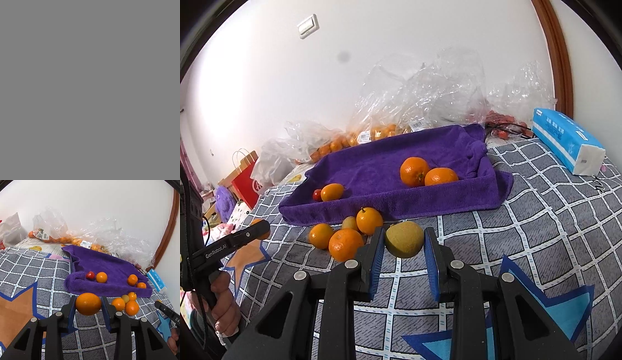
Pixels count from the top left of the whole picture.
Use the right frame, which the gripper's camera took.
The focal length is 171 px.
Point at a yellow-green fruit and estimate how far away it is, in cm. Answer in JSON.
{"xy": [404, 242], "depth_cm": 10.6}
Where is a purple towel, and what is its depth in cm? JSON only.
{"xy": [373, 166], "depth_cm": 34.0}
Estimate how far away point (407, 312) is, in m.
0.110
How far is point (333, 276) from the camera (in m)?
0.066
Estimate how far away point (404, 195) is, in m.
0.191
